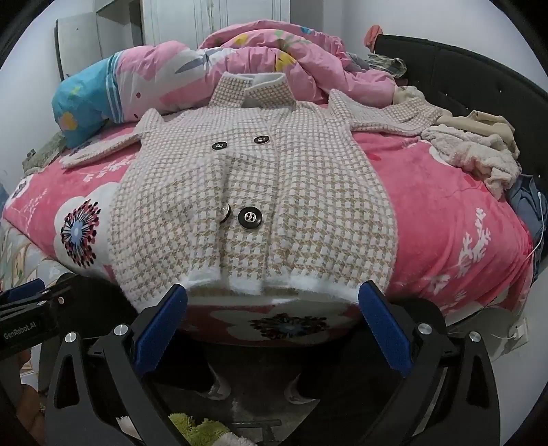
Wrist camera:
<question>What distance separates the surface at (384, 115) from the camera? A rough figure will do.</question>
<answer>51cm</answer>
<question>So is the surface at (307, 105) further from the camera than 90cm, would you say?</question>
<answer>No</answer>
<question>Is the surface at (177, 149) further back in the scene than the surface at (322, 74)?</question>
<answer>No</answer>
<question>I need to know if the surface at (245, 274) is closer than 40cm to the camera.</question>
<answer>Yes</answer>
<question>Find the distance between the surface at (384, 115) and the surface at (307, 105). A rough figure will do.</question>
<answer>25cm</answer>
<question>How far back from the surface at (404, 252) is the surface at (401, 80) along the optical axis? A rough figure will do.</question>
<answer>60cm</answer>
